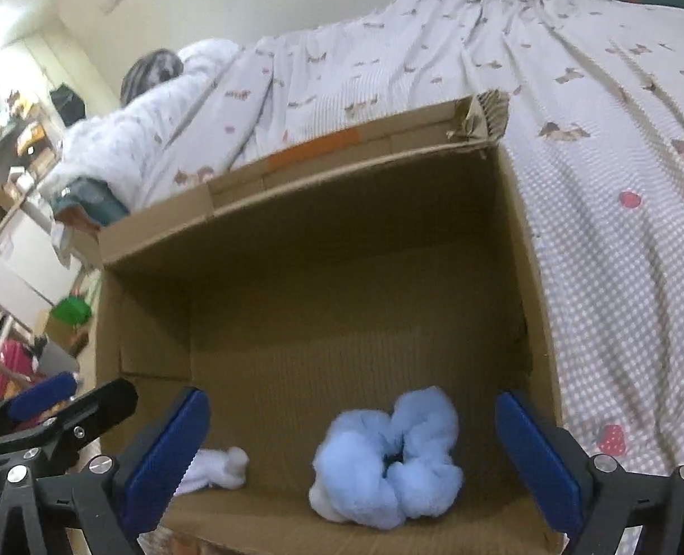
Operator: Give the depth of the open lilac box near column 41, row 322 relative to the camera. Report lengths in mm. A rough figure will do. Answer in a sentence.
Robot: This image doesn't seem to have an open lilac box in it.
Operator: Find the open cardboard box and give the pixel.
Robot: column 336, row 296
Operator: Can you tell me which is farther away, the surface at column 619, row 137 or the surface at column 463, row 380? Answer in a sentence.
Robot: Between the surface at column 619, row 137 and the surface at column 463, row 380, the one lying at greater depth is the surface at column 619, row 137.
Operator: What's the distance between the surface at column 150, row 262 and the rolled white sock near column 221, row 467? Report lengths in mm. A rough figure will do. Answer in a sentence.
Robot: The estimated distance from the rolled white sock near column 221, row 467 to the surface at column 150, row 262 is 166 mm.
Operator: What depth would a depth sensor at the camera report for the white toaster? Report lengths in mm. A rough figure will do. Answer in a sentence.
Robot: No white toaster in view, so I can't say.
